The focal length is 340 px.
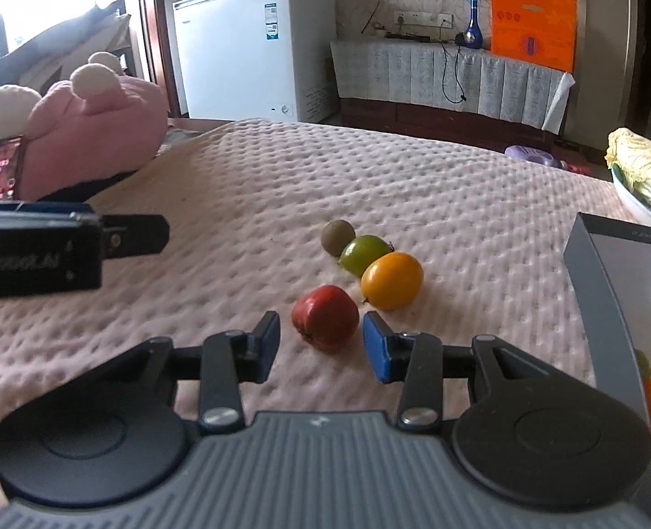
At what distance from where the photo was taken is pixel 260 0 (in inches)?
49.48

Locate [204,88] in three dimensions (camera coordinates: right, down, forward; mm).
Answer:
(-726, -1033, 1732)

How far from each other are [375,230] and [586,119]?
1978mm

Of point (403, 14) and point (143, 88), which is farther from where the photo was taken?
point (403, 14)

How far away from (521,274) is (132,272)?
29.6 cm

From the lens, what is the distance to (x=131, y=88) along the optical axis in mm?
337

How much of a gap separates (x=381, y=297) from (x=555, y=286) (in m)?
0.14

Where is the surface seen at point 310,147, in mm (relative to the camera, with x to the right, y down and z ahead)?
(-18, -146, 406)

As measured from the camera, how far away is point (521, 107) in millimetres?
1262

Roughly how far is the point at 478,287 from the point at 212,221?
223 mm

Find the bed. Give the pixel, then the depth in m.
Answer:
(270, 193), 0.318 m

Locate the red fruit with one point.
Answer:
[325,316]

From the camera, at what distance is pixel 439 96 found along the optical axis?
142.9cm

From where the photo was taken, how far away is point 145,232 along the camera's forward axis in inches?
5.44

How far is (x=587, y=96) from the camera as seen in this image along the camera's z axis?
128.8 centimetres

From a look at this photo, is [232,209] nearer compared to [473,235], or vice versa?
[473,235]

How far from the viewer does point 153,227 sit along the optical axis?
14.3 cm

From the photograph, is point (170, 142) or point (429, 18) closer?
point (170, 142)

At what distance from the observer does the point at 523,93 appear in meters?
1.21
